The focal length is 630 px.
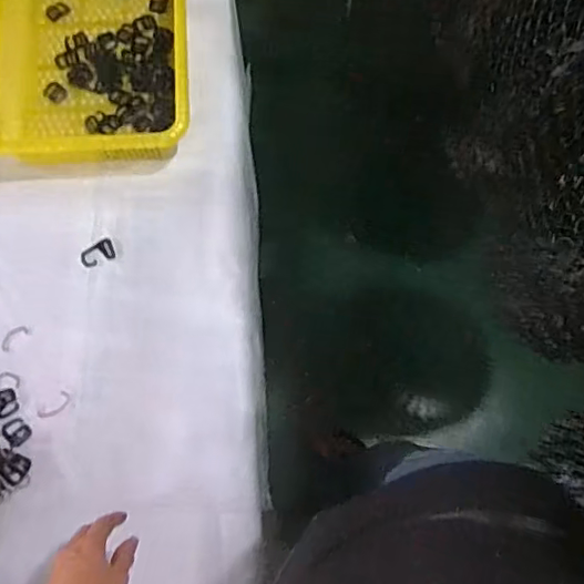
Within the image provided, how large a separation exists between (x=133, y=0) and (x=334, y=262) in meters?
0.908

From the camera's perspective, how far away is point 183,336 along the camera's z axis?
793mm

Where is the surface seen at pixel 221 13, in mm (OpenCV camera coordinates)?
(-102, -403, 900)

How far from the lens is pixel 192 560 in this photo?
711mm

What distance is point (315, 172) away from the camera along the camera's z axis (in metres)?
1.731

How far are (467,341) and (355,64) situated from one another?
75.6 cm

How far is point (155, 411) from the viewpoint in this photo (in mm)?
763

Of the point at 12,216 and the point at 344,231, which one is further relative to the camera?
the point at 344,231

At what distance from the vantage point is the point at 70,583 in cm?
52.1

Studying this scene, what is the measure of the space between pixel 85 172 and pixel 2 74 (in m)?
0.190

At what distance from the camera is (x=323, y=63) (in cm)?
167.3

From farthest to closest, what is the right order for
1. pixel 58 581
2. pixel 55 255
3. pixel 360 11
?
pixel 360 11 → pixel 55 255 → pixel 58 581

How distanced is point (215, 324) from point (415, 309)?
2.657 ft

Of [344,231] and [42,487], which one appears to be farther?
[344,231]

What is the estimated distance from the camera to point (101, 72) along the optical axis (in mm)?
896

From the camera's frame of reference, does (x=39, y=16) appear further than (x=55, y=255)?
Yes

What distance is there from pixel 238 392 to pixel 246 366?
0.114 feet

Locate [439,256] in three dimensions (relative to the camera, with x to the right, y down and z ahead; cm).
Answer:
(34.9, -8.4, 148.4)

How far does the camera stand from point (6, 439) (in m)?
0.746

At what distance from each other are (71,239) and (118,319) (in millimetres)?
126

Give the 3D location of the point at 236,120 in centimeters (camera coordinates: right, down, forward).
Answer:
(-7.6, -23.7, 86.1)

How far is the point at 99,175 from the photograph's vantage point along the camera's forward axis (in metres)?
0.853

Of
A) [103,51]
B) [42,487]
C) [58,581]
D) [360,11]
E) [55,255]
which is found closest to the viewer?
[58,581]
